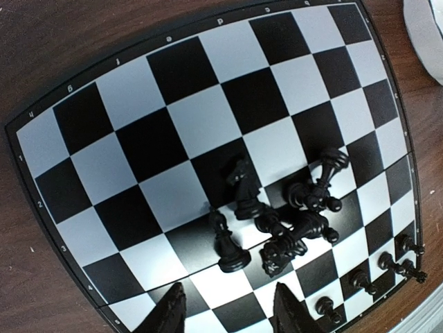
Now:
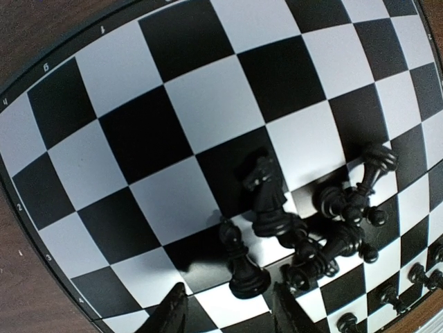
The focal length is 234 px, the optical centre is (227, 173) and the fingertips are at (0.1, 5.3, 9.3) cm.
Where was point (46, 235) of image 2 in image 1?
[63, 228]
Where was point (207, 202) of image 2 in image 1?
[199, 196]
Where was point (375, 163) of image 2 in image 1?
[330, 162]
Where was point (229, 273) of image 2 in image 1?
[218, 255]
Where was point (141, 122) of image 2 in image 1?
[149, 135]
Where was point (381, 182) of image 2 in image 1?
[338, 178]
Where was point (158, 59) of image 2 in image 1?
[162, 86]
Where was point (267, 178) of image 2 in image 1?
[244, 175]
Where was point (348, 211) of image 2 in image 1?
[308, 199]
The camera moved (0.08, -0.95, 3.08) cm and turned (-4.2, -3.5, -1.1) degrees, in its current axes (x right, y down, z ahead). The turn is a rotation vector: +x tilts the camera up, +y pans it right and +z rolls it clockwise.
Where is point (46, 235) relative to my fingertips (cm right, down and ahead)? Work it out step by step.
In image 1: (63, 228)
Lens distortion: too large to triangulate
Depth by eye ~ 9.4 cm
Right of the camera ~ -9.5 cm
Down from the camera ~ 3.3 cm
From the fingertips = (right, down, depth) - fingertips = (-9.5, 3.3, 9.4) - (0.1, 5.3, 9.3) = (-9.6, -2.0, 0.1) cm
Would closing now pinch that exact spot? no
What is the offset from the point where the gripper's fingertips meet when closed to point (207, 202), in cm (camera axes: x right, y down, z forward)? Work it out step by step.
In image 1: (199, 196)
Lens distortion: small
Without the rotation = (199, 196) rotated by (4.2, 3.5, 1.1) degrees = (213, 178)
Parallax in y = 178 - 202 = -24 px
Pixels from centre = 178 - 173 = 5 px
Depth = (focal length * move down - pixels from centre * move ahead) / parallax = (234 * (-0.95) - 5 * 3.08) / (-24) = (-222.3 - 15.4) / (-24) = -237.7 / (-24) = 9.9 cm
Right of the camera = (x - centre x) * depth / focal length = (207 - 227) * 9.9 / 234 = -0.8 cm
Down from the camera = (y - centre y) * depth / focal length = (202 - 173) * 9.9 / 234 = 1.2 cm
From the fingertips = (right, down, depth) - fingertips = (-0.8, 1.2, 9.9) - (0.1, 5.3, 9.3) = (-0.9, -4.1, 0.6) cm
Would closing now pinch that exact spot? no
